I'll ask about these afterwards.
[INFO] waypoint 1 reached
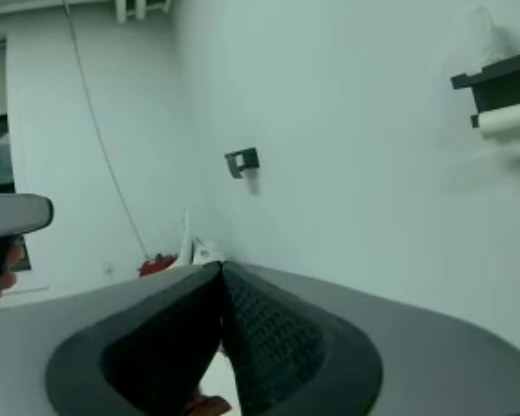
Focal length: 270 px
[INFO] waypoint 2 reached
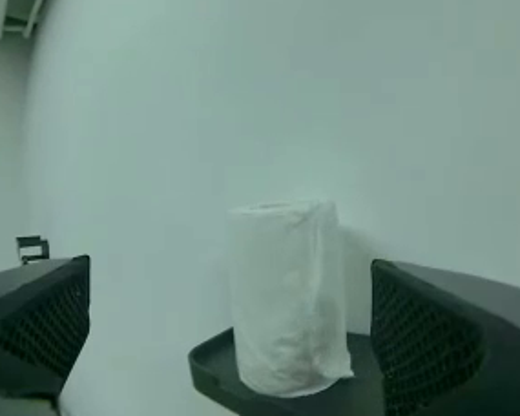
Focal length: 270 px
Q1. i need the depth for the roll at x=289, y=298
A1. Approx. 0.14 metres.

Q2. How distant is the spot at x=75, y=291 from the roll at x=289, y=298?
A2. Approx. 0.10 metres.

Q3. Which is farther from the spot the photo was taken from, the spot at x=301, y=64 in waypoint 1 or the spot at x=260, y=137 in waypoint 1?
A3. The spot at x=260, y=137 in waypoint 1.

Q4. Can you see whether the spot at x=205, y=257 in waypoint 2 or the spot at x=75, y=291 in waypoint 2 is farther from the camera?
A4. The spot at x=205, y=257 in waypoint 2.

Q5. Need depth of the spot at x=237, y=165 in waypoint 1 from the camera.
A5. Approx. 1.29 metres.

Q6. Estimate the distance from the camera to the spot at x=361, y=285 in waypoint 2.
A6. Approx. 0.20 metres.

